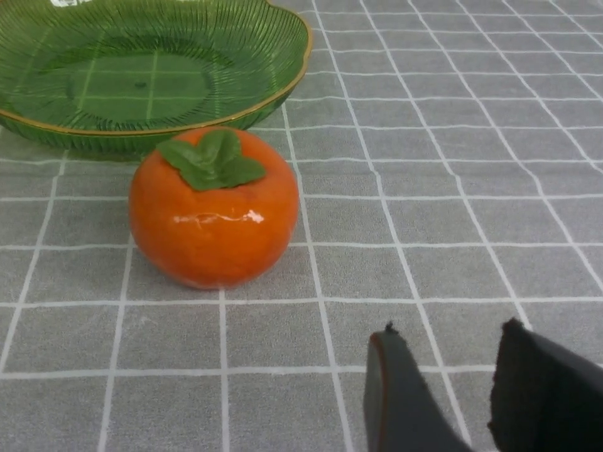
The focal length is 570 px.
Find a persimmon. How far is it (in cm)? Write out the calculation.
Position in the image: (213, 198)
Opposite edges: (129, 208), (298, 208)
Size in the image = 298 - 129 = 169 px
True size ≈ 7.8 cm
Depth = focal length × true size / size in the image = 570 × 7.8 / 169 = 26.3 cm
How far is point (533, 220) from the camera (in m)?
0.32
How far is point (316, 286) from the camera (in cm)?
28.3
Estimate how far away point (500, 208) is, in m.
0.33
